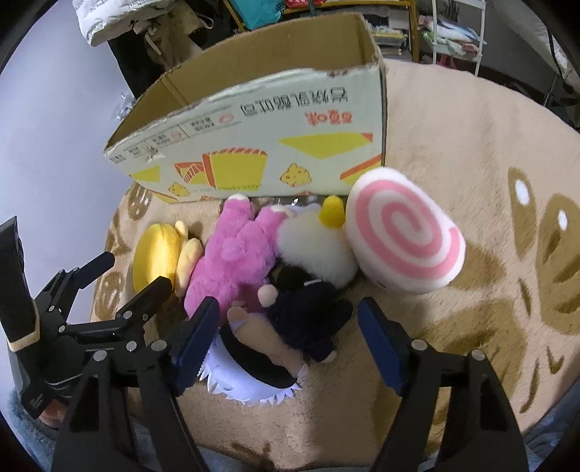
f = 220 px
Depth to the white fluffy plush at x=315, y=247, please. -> 0.132 m, roughly.
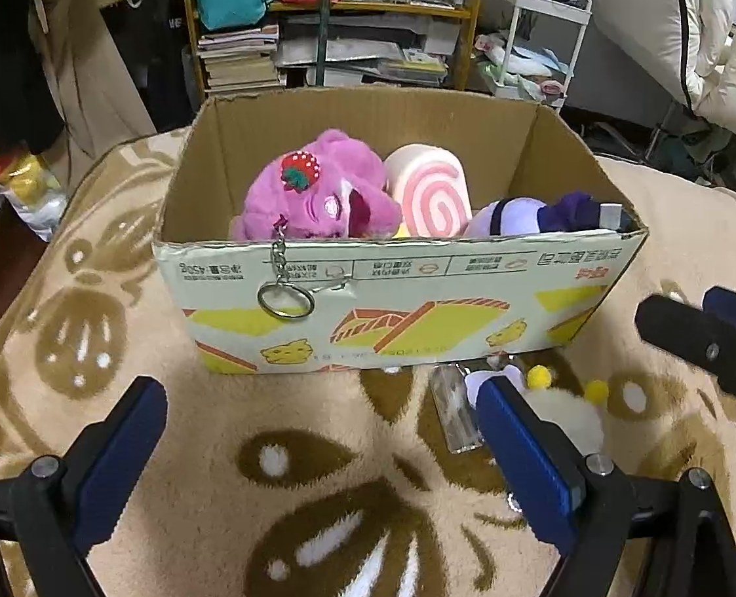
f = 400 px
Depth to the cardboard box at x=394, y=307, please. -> 0.187 m, roughly.
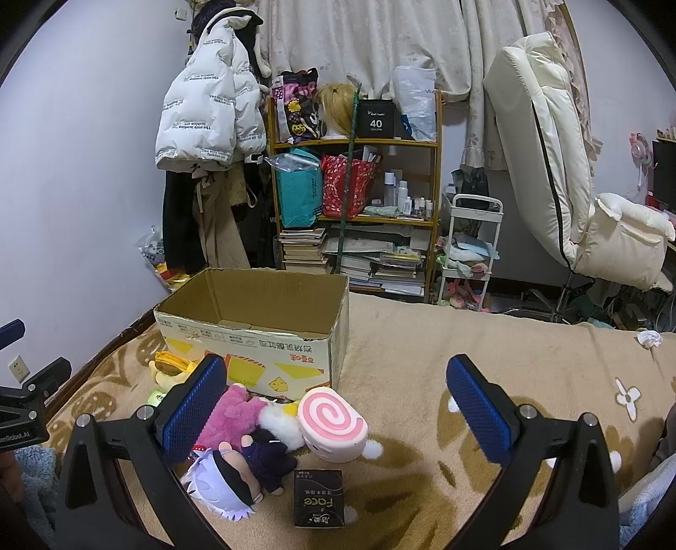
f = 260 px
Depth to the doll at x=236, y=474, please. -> 0.179 m, roughly.
